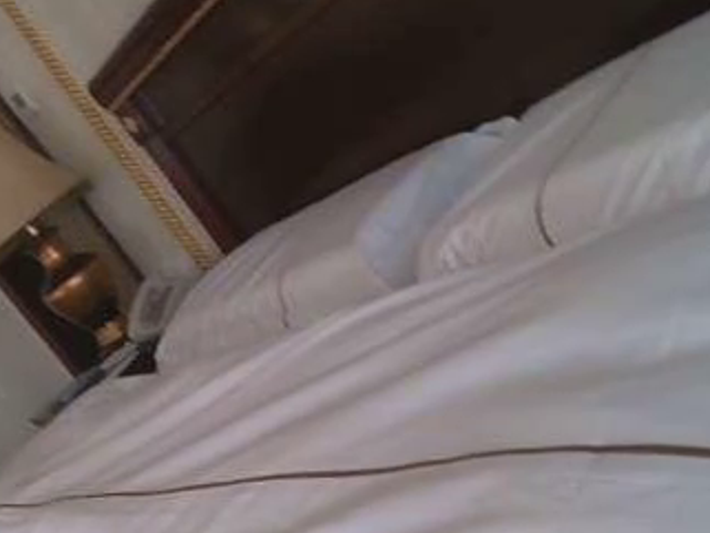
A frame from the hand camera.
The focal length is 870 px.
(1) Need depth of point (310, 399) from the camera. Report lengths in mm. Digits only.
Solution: 692
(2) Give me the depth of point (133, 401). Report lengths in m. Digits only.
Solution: 1.123
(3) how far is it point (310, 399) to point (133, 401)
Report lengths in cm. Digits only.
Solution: 50.8
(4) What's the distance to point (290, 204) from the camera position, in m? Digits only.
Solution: 1.881
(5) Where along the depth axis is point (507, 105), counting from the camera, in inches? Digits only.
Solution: 55.3
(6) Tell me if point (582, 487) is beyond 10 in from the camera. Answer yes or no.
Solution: Yes
